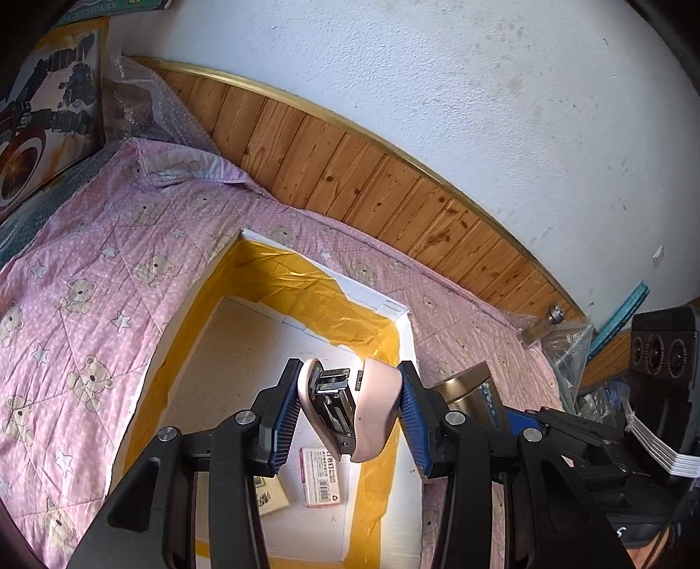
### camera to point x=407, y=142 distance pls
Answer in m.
It's 0.484m away.

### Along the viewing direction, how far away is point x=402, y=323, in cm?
That's 32.3cm.

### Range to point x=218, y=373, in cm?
It's roughly 27.5cm from the lens.

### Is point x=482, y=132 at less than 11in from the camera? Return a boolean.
false

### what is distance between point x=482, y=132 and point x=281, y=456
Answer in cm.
62.7cm

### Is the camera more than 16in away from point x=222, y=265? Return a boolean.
false

